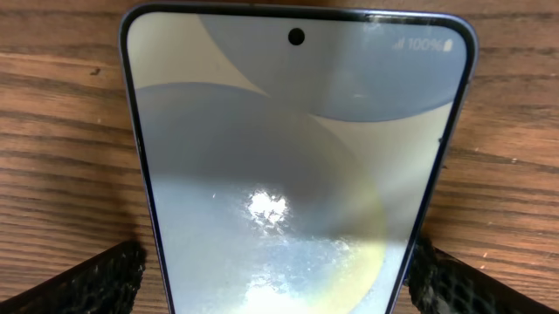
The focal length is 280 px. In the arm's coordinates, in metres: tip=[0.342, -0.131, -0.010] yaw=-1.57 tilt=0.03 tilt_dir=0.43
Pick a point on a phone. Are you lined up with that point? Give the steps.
Phone: at (295, 100)
Spot straight below the gripper: (277, 258)
Gap right in the picture ≈ 0.004 m
Gap up in the picture ≈ 0.054 m
Picture right, in the arm's axes = (cos(yaw), sin(yaw)) = (cos(-1.57), sin(-1.57)) = (0.001, -1.000)
Picture up, in the arm's axes = (-sin(yaw), cos(yaw)) = (1.000, 0.001)
Move = gap right × picture right + gap up × picture up = 0.004 × (0.001, -1.000) + 0.054 × (1.000, 0.001) = (0.054, -0.004) m
Goal = tip + move = (0.342, -0.131) + (0.054, -0.004) = (0.396, -0.135) m
Distance to move = √(0.054² + (-0.004)²) = 0.054 m
Lined up (within 0.02 m)? 0.054 ≥ 0.02, so no
